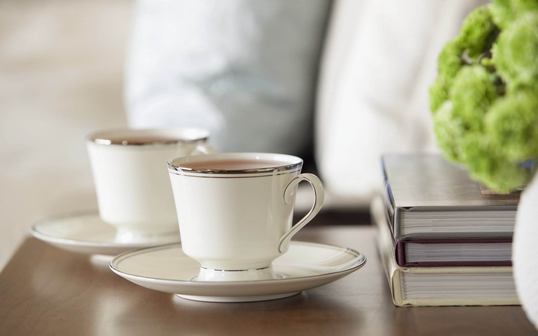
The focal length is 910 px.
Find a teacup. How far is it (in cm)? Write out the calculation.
Pixel: (238, 207)
Endpoints: (178, 218), (322, 192)
Span in pixels = √((322 - 178)² + (218 - 192)²) = 146 px
Physical span ≈ 8.2 cm
Depth = focal length · physical span / span in pixels = 910 · 8.2 / 146 = 51.1 cm
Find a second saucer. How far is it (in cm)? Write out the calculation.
Pixel: (94, 235)
Endpoints: (32, 228), (178, 241)
Span in pixels = √((178 - 32)² + (241 - 228)²) = 147 px
Physical span ≈ 10.6 cm
Depth = focal length · physical span / span in pixels = 910 · 10.6 / 147 = 65.6 cm
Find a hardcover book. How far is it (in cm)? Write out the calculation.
Pixel: (442, 278)
Endpoints: (381, 257), (518, 303)
Span in pixels = √((518 - 381)² + (303 - 257)²) = 145 px
Physical span ≈ 8.0 cm
Depth = focal length · physical span / span in pixels = 910 · 8.0 / 145 = 50.2 cm
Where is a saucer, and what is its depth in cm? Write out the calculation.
Pixel: (284, 268)
Endpoints: (116, 273), (364, 262)
Span in pixels = √((364 - 116)² + (273 - 262)²) = 248 px
Physical span ≈ 14.7 cm
Depth = focal length · physical span / span in pixels = 910 · 14.7 / 248 = 53.9 cm
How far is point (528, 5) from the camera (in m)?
0.400
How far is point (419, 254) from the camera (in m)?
0.499
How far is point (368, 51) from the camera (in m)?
0.809
